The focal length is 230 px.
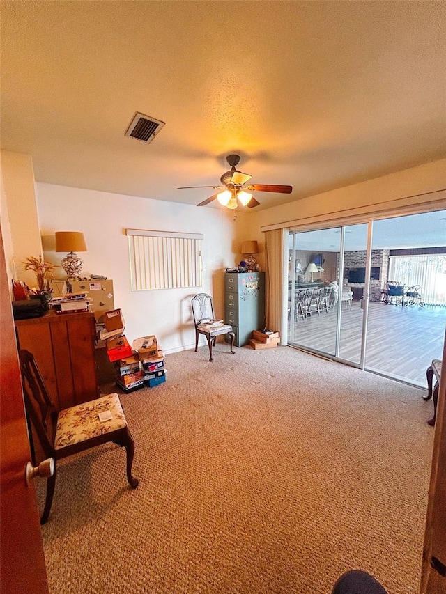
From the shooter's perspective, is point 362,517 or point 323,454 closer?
point 362,517

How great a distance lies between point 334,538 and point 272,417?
104 centimetres

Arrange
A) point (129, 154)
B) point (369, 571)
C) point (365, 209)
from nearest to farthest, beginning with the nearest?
point (369, 571) < point (129, 154) < point (365, 209)

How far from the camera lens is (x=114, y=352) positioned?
270cm

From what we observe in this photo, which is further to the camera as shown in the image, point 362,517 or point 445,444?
point 362,517

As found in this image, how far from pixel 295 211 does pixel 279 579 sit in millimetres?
4012

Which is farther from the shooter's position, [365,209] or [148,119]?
[365,209]

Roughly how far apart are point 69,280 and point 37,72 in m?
2.06

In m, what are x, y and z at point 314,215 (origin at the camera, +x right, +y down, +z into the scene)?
(1.41, -1.25, 3.61)

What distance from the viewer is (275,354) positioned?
393 centimetres

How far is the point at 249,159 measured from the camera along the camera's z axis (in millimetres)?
2402

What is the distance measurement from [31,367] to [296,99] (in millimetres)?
2416

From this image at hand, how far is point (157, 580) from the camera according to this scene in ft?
3.66

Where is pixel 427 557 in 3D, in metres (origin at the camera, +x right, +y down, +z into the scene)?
(0.45, 0.58, 0.52)

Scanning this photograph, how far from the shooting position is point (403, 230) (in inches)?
180

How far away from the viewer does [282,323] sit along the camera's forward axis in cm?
432

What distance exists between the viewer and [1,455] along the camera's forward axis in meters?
0.53

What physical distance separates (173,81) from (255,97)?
0.52 metres

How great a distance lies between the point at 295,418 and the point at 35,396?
6.95 ft

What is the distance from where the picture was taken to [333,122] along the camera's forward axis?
1781 mm

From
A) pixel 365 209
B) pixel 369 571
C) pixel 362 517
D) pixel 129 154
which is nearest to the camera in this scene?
pixel 369 571

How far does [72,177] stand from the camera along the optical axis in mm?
2811

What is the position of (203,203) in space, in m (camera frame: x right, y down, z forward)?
(-0.24, -1.14, 2.87)
